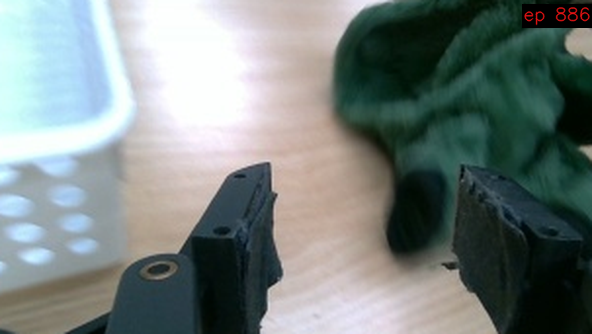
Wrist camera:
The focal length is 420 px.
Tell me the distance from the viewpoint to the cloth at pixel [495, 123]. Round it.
22 cm
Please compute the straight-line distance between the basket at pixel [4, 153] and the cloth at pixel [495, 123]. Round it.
21 cm
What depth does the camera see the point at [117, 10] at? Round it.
32 cm
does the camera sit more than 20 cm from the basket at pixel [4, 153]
No
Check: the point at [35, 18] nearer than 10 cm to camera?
No
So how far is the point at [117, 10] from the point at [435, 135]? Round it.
25 cm
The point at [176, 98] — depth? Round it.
26 cm
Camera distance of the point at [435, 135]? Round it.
23 cm
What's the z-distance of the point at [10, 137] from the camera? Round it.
11 cm
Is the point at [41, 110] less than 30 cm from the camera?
Yes
